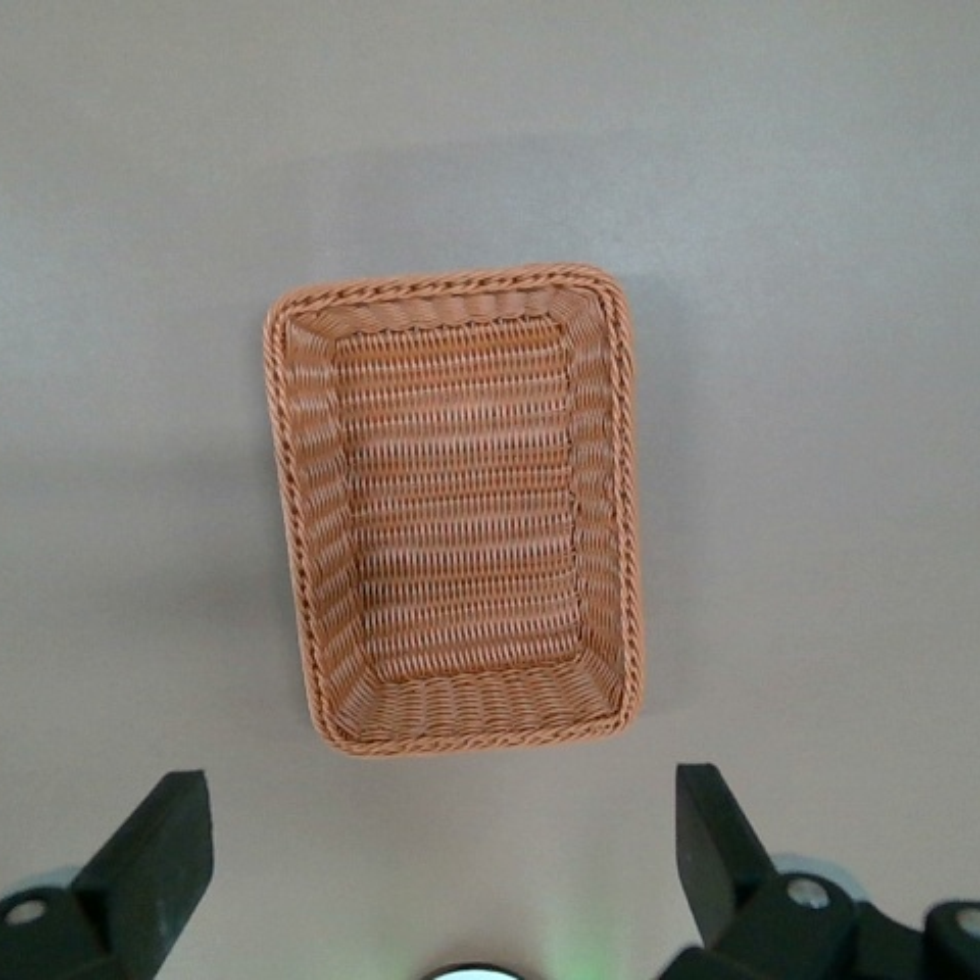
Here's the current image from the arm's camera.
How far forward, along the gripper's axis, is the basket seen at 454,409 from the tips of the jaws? 43.4 cm
